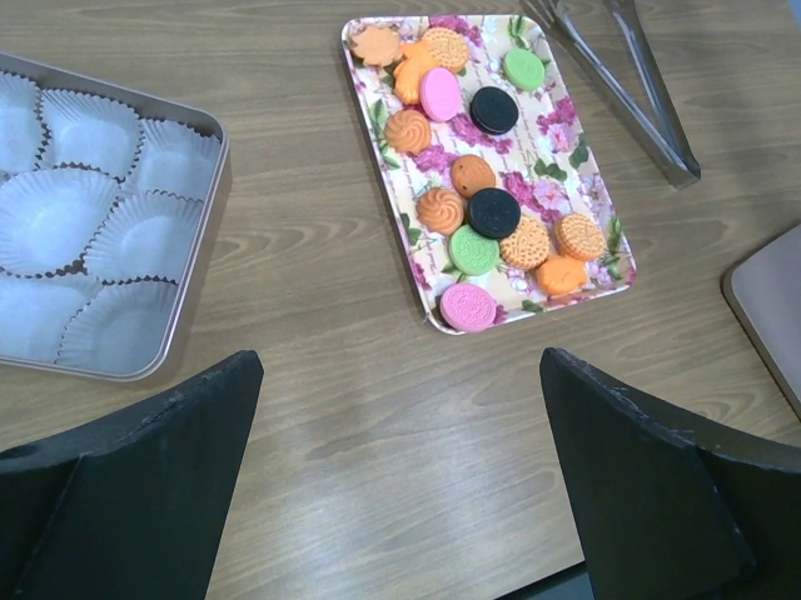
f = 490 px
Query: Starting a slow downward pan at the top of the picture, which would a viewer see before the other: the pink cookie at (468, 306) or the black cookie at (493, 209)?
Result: the black cookie
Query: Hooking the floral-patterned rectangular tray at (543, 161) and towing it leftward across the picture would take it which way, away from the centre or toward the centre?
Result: toward the centre
